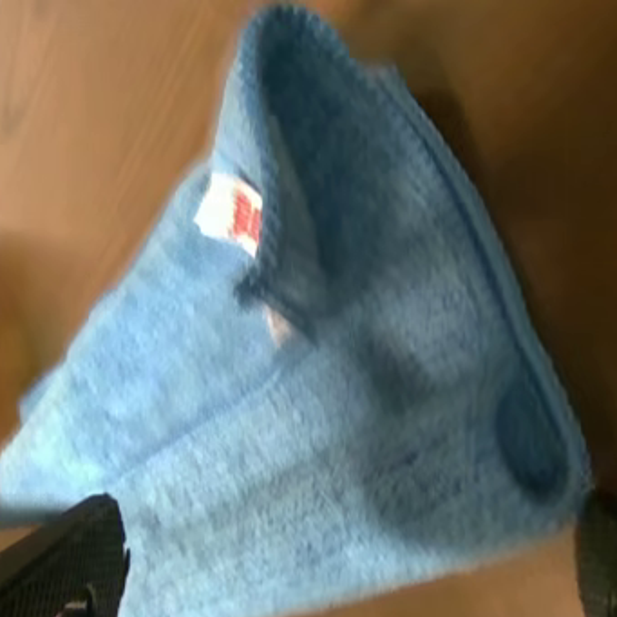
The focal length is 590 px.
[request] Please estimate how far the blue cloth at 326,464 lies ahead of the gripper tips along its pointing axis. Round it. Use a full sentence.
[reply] The forward offset of the blue cloth at 326,464 from the gripper's fingertips along the tool axis is 0.03 m.
